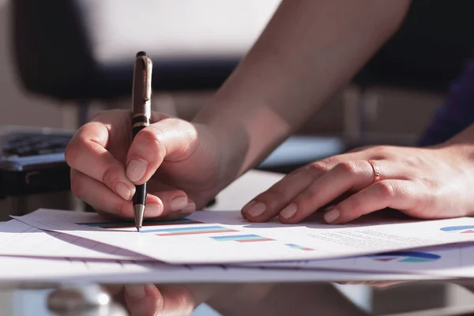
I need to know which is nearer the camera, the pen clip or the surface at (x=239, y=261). The surface at (x=239, y=261)
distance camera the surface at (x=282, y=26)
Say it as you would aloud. One thousand fifty-four millimetres
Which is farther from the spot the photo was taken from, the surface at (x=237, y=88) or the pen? The surface at (x=237, y=88)
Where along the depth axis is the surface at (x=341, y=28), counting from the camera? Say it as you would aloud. One thousand fifty-five millimetres
